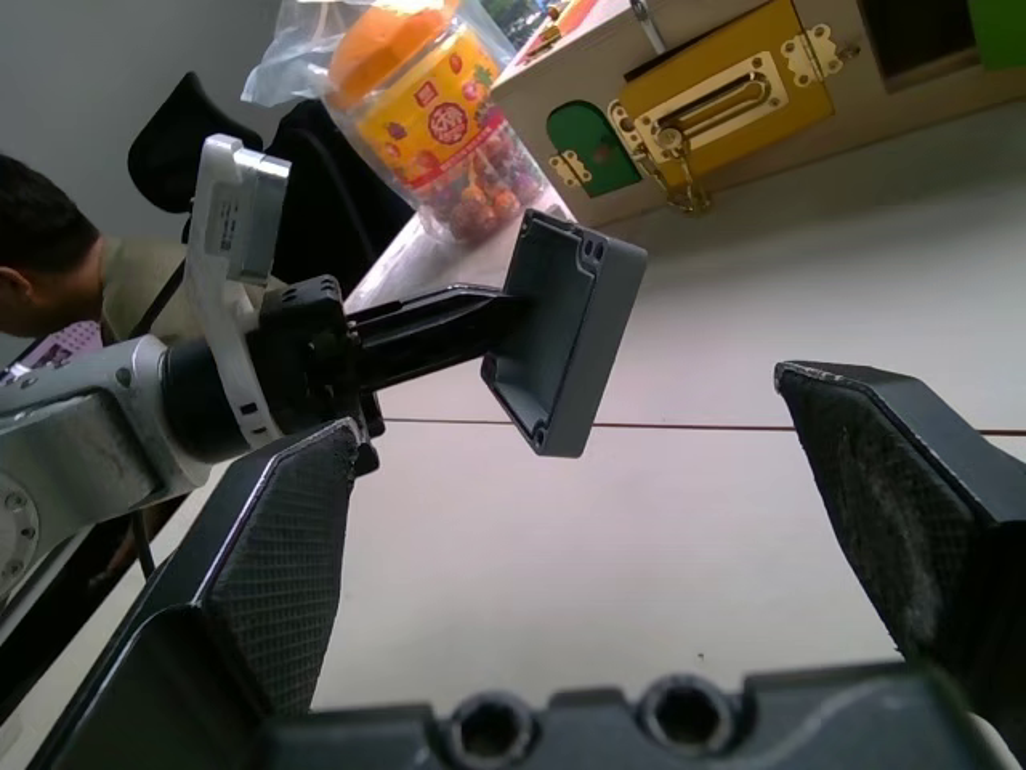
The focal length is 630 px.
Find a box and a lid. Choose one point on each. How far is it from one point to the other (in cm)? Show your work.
Box: at (682, 105), depth ≈ 35.3 cm
Lid: at (393, 31), depth ≈ 51.2 cm
Gap in the image plane ≈ 23.4 cm
Depth gap = 51.2 - 35.3 = 15.9 cm
Distance = √(gap in the image plane² + depth gap²) = √(23.4² + 15.9²) = 28.3 cm
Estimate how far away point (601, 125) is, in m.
0.390
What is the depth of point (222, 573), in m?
0.064
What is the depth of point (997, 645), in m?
0.060
